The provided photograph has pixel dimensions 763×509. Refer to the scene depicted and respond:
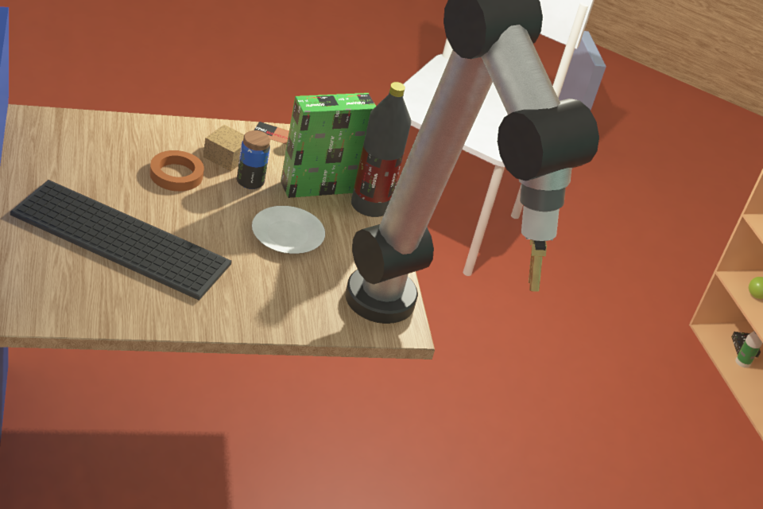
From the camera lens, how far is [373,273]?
2.455 metres

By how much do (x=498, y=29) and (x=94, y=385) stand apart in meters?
1.815

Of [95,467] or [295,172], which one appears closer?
[295,172]

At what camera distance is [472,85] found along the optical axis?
2.120 meters

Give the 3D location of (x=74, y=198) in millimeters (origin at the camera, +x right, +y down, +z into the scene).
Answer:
(-629, -115, 2608)

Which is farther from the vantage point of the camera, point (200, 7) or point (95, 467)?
point (200, 7)

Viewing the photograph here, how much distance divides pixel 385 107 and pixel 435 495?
3.842 feet

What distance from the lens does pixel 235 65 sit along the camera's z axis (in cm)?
469.5

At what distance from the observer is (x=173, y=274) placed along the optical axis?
8.168 ft

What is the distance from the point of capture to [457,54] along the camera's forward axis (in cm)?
210.0

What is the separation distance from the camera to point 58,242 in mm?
2522

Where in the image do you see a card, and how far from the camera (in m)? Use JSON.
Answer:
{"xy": [273, 132], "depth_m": 2.943}

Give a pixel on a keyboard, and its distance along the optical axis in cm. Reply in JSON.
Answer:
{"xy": [122, 238], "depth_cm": 254.1}

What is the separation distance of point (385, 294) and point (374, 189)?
0.309 m

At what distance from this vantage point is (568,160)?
199.7cm

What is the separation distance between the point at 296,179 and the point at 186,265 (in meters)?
0.349

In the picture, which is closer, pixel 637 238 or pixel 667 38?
pixel 637 238

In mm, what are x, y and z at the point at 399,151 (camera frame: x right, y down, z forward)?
(38, -216, 2675)

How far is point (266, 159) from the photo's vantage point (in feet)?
8.948
